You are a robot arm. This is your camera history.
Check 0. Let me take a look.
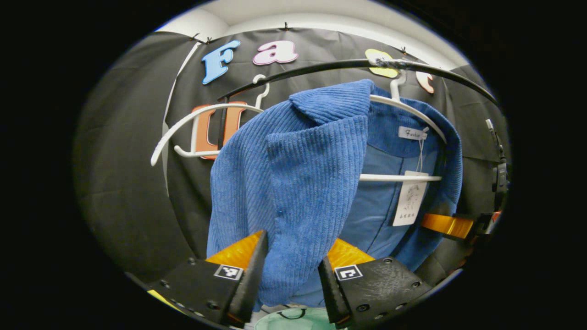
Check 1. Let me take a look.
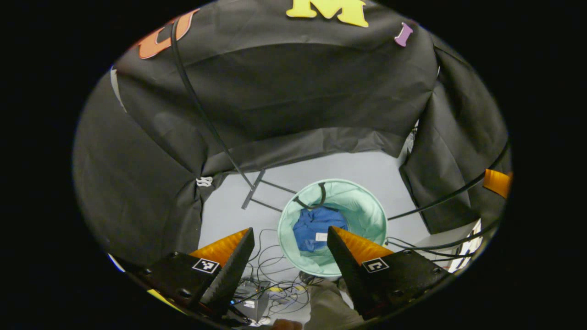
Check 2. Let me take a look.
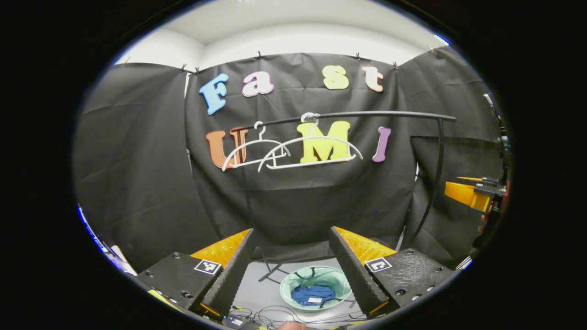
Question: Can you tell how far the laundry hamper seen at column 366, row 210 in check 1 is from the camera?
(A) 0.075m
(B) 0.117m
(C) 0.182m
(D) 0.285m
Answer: (D) 0.285m

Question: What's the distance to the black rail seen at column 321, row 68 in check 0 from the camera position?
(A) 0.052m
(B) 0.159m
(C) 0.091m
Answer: (B) 0.159m

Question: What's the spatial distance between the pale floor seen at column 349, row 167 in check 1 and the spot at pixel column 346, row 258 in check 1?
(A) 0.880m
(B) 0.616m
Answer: (B) 0.616m

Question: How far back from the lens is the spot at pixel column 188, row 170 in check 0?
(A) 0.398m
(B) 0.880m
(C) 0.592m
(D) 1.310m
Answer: (C) 0.592m

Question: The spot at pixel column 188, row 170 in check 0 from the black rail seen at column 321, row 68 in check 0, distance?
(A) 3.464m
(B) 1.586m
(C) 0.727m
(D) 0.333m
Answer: (C) 0.727m

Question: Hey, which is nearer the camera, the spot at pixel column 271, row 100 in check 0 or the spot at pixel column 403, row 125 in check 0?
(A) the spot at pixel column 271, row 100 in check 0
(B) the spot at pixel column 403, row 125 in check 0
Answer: (B) the spot at pixel column 403, row 125 in check 0

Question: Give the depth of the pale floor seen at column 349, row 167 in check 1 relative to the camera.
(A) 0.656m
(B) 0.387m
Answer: (A) 0.656m

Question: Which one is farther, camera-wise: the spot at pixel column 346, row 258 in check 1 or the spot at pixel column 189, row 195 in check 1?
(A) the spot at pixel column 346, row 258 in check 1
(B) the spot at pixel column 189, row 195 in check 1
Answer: (B) the spot at pixel column 189, row 195 in check 1

